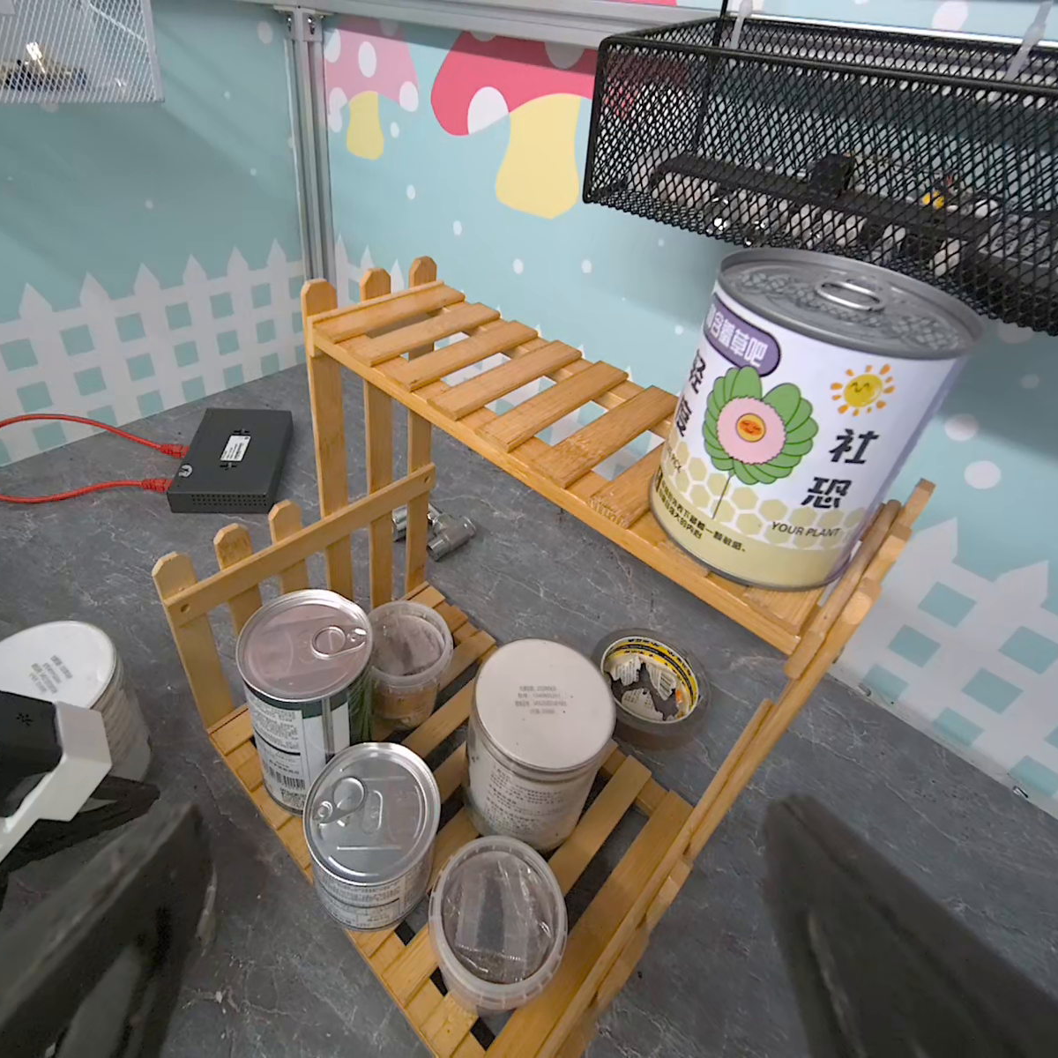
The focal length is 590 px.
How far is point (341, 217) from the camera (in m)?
0.825
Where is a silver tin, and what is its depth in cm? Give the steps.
Position in the image: (369, 821)
Opposite edges: (306, 836), (435, 836)
Size in pixels = 435 − 306 = 129 px
Real size ≈ 7.1 cm
Distance = focal length × real size ÷ size in pixels = 590 × 7.1 ÷ 129 = 32.5 cm
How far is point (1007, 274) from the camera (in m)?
0.280
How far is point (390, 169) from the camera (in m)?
0.734
